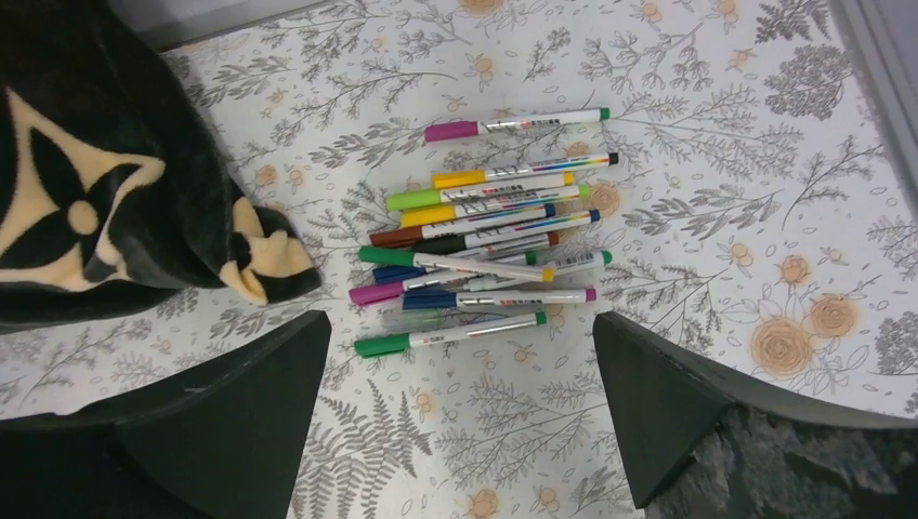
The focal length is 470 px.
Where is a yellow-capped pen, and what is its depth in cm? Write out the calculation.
Pixel: (457, 178)
Endpoints: (432, 182), (618, 159)
Size in the image = √((618 - 432)² + (182 - 159)²) = 187 px
True size ≈ 14.0 cm
Depth = focal length · true size / size in the image = 470 · 14.0 / 187 = 35.2 cm
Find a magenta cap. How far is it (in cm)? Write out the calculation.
Pixel: (454, 130)
Endpoints: (424, 134), (478, 127)
Size in the image = √((478 - 424)² + (134 - 127)²) = 54 px
True size ≈ 4.2 cm
Depth = focal length · true size / size in the image = 470 · 4.2 / 54 = 36.6 cm
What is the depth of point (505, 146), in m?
0.36
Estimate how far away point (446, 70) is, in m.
0.38
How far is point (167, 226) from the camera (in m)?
0.33
